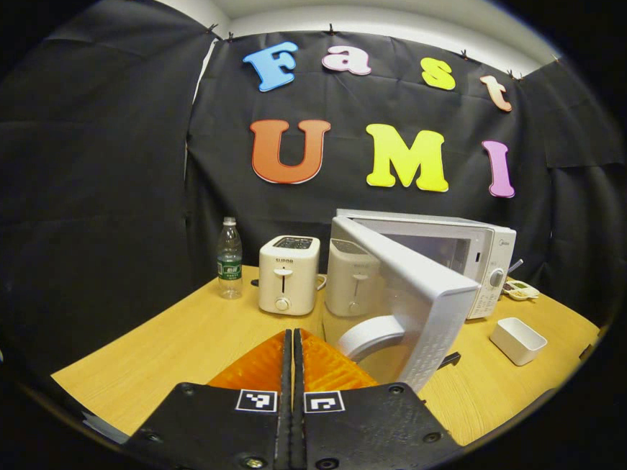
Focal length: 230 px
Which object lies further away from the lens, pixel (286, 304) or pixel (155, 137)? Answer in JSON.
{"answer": "pixel (155, 137)"}
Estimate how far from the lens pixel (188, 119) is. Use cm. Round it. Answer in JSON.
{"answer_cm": 70}
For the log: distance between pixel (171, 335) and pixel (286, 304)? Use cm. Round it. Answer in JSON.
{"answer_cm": 24}
